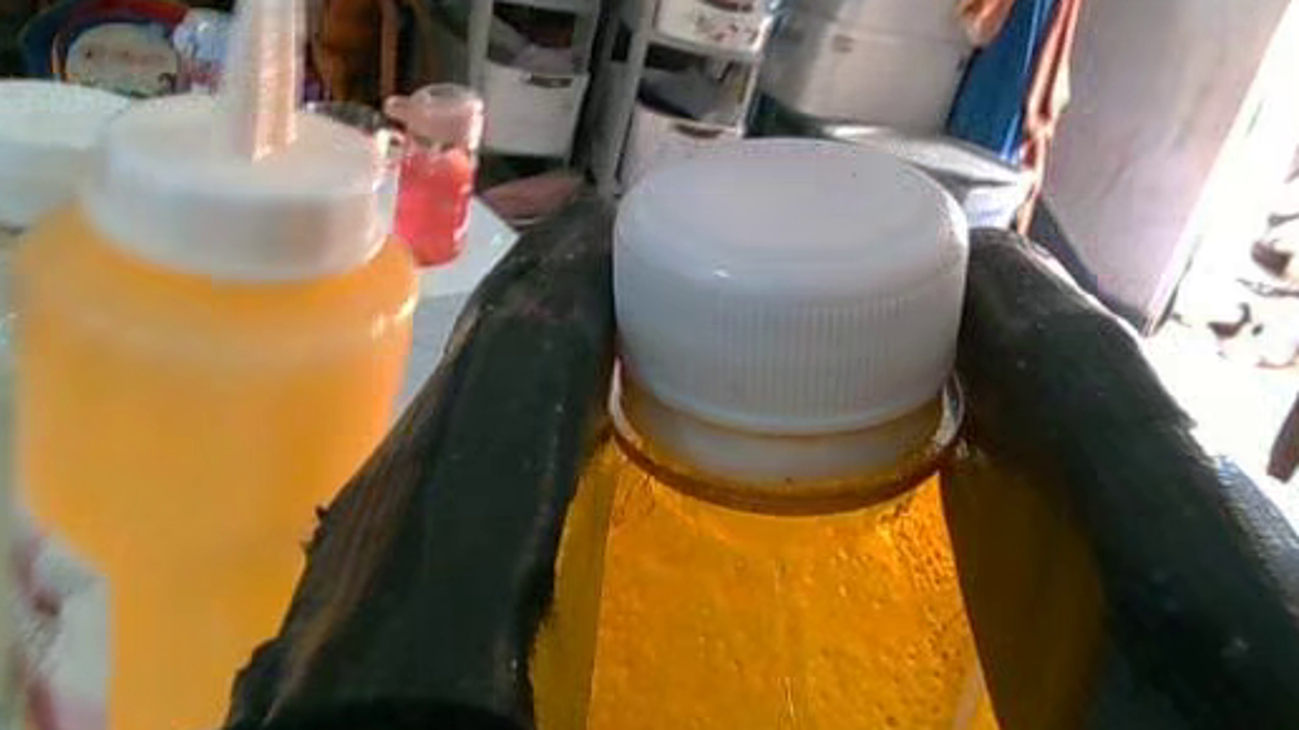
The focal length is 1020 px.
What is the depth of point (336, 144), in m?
0.134
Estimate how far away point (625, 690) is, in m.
0.088
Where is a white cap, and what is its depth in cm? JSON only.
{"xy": [232, 185], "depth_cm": 12.5}
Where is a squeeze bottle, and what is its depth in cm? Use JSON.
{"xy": [16, 139], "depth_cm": 18.7}
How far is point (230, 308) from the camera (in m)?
0.128
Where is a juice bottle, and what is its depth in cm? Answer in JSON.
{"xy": [217, 310], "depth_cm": 12.8}
